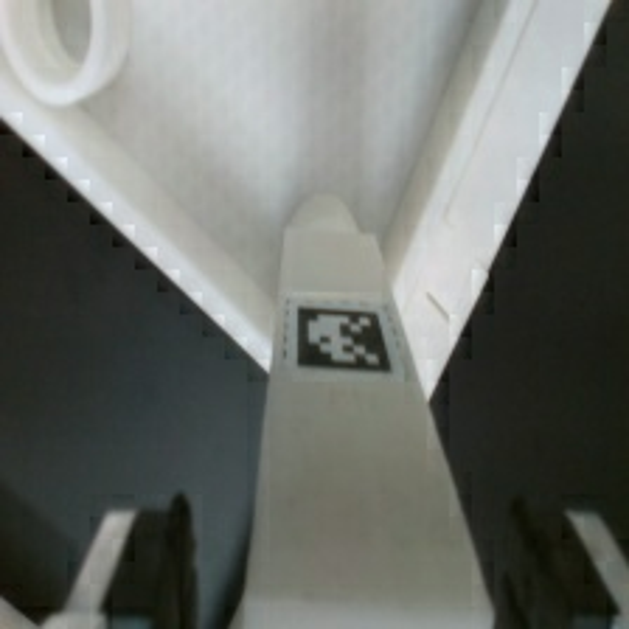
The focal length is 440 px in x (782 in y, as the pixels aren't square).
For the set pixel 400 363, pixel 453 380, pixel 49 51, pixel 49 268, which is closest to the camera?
pixel 400 363

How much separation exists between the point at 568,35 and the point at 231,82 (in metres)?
0.117

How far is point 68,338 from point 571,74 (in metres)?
0.200

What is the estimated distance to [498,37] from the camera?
146 mm

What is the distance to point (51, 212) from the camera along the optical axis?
0.577 ft

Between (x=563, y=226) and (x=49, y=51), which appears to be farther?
(x=563, y=226)

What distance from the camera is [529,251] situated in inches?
7.53

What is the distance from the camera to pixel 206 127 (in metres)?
0.171

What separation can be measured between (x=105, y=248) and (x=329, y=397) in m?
0.134

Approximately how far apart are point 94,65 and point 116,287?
6.0cm

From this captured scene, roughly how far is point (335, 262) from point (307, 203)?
0.180 ft

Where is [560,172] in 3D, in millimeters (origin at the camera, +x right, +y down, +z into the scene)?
(100, -32, 185)

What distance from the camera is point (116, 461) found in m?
0.201

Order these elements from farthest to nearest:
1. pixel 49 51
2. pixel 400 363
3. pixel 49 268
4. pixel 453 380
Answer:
pixel 453 380 → pixel 49 268 → pixel 49 51 → pixel 400 363

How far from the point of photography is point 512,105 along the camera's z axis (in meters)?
0.150

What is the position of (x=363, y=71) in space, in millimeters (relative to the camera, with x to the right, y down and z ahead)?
(17, -51, 170)

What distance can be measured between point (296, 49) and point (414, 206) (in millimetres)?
55

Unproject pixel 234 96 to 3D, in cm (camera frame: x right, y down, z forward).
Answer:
(-3.2, -4.6, 16.9)

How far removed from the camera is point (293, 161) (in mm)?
176

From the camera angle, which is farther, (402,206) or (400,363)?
(402,206)

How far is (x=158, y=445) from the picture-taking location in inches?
7.89

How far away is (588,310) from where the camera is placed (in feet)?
0.653
